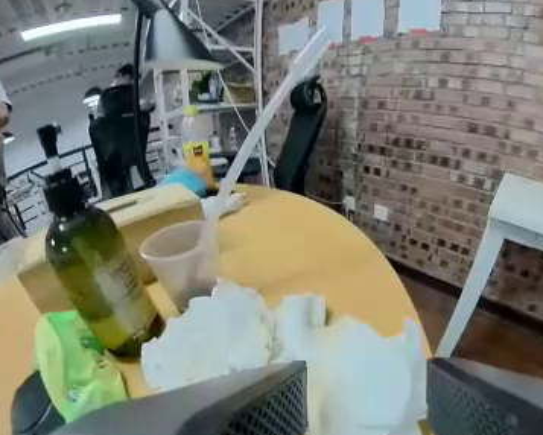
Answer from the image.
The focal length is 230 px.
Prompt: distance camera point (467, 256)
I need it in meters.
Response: roughly 0.865 meters

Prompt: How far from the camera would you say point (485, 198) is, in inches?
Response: roughly 29.0 inches

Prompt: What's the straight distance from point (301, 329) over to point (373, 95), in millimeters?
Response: roughly 1305 millimeters

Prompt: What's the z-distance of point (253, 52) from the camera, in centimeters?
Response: roughly 179.8 centimeters

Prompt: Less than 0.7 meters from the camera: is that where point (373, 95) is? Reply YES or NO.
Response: NO

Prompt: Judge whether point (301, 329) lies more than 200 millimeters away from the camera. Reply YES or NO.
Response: NO

